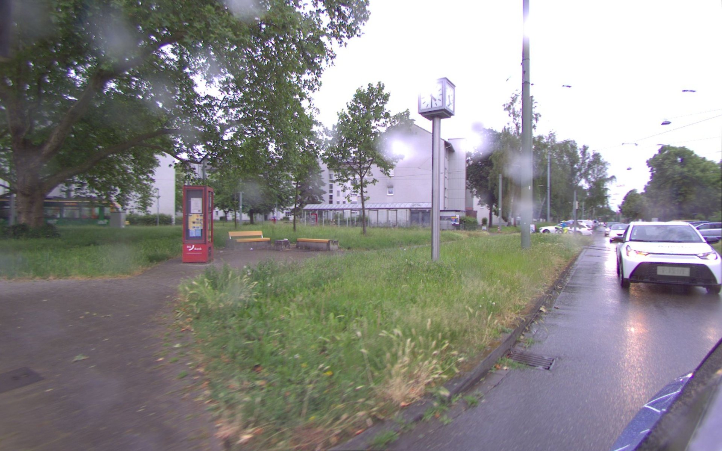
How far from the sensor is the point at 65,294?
6674 mm

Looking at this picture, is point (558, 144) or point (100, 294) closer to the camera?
point (100, 294)

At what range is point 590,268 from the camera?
11.7 m

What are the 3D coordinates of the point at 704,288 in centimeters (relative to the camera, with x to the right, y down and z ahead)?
(703, 130, 753)

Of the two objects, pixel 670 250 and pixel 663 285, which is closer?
pixel 670 250

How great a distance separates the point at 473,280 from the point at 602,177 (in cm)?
7406

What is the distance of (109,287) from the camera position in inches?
286

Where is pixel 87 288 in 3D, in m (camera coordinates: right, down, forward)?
(-5.18, 1.24, 7.19)

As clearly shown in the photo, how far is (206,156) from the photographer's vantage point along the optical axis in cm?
1710

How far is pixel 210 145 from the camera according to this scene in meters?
16.4

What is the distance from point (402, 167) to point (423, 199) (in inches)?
203

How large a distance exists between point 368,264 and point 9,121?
1527cm

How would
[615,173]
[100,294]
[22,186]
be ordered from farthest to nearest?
1. [615,173]
2. [22,186]
3. [100,294]

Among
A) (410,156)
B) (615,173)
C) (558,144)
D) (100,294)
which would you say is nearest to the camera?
(100,294)

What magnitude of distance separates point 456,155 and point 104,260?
51.4 m

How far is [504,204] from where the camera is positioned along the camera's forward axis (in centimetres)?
4789

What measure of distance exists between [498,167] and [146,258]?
44.3 m

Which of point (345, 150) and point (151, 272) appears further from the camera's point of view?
point (345, 150)

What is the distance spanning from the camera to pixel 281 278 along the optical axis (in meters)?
6.34

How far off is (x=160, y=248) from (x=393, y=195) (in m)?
41.4

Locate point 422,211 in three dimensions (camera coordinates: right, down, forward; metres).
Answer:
(7.45, -1.10, 42.03)

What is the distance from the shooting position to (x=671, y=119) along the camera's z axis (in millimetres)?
26914

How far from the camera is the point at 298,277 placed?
7.05m
